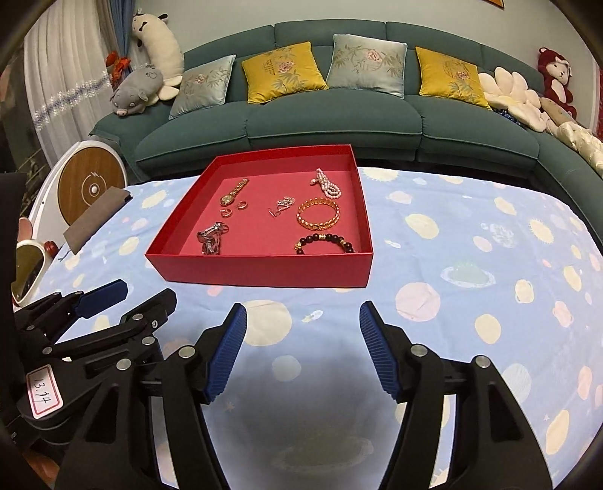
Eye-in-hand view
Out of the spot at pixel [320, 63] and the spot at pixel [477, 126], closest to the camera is the spot at pixel [477, 126].
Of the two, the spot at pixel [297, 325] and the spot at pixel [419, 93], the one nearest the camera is the spot at pixel [297, 325].
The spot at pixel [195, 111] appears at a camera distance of 105.1 centimetres.
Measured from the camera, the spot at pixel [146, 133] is 100.4 centimetres away.
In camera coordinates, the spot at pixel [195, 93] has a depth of 104.1 centimetres.
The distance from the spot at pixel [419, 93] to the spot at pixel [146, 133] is 155.2 centimetres.
